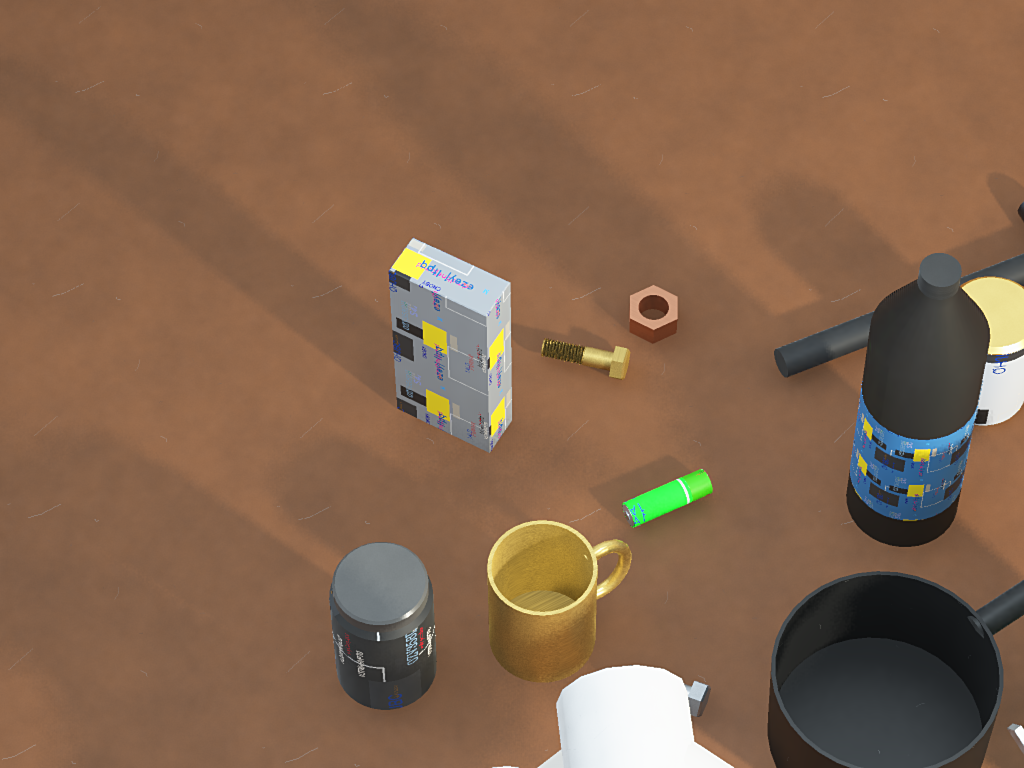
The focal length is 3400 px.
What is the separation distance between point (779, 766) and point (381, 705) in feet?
0.99

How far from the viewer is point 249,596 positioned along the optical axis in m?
2.64

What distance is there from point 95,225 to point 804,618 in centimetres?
70.8

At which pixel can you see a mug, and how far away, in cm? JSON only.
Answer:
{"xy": [547, 598], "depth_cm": 263.0}

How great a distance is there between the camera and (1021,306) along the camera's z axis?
2.65m

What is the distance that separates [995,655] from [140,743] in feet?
2.11

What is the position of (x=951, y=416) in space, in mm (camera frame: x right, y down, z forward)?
(324, 24, 2509)

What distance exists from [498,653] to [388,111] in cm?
54.4

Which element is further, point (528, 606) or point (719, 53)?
point (719, 53)

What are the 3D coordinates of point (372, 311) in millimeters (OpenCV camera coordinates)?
(-114, -59, 2785)

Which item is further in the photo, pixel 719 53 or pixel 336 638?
pixel 719 53

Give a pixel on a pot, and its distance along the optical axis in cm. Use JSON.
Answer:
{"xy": [887, 675], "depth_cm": 259.0}

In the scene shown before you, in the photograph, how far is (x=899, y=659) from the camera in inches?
102.28

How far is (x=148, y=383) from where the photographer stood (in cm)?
274.8

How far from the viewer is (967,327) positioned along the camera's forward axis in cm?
245.5

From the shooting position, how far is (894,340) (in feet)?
8.08

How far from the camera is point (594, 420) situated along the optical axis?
8.940 ft

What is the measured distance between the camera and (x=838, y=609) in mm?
2565
